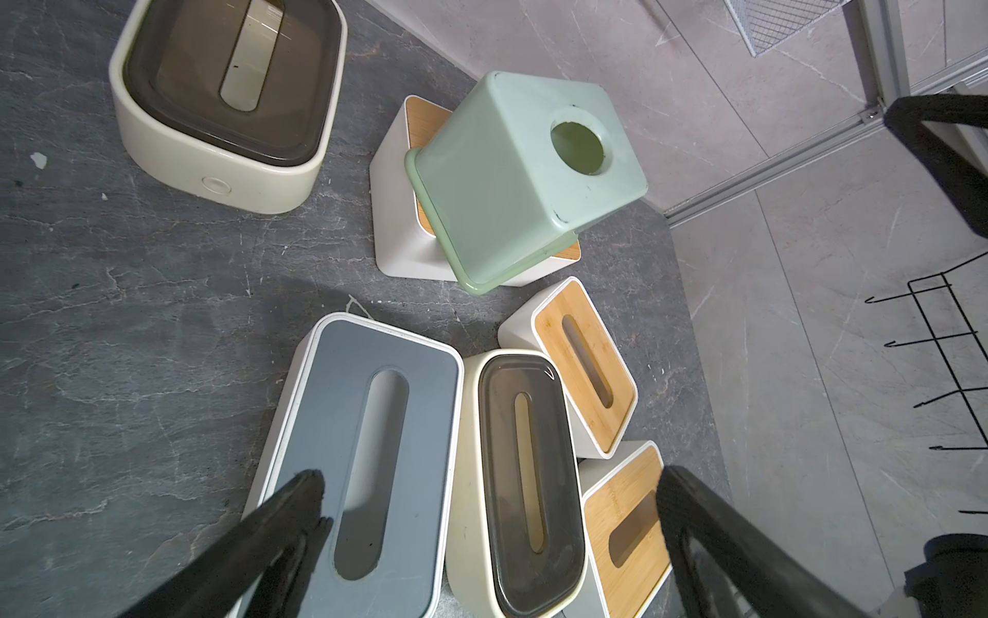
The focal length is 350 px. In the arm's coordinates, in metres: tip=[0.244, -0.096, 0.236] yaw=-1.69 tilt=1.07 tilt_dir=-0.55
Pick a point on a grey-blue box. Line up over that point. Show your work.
Grey-blue box: at (369, 455)
Spot straight below the gripper: (307, 481)
Gap right in the picture ≈ 0.024 m
Gap up in the picture ≈ 0.015 m
Picture right, in the arm's axes = (cos(yaw), sin(yaw)) = (cos(-1.69), sin(-1.69)) = (-0.119, -0.993)
Picture up, in the arm's axes = (-sin(yaw), cos(yaw)) = (0.993, -0.119)
Move = gap right * picture right + gap up * picture up = 0.024 * (-0.119, -0.993) + 0.015 * (0.993, -0.119) = (0.012, -0.026) m
Goal = tip + move = (0.244, -0.096) + (0.012, -0.026) = (0.256, -0.122) m
Distance to move = sqrt(0.012^2 + (-0.026)^2) = 0.029 m
Lined up to begin with (within 0.02 m)? 0.029 >= 0.02, so no
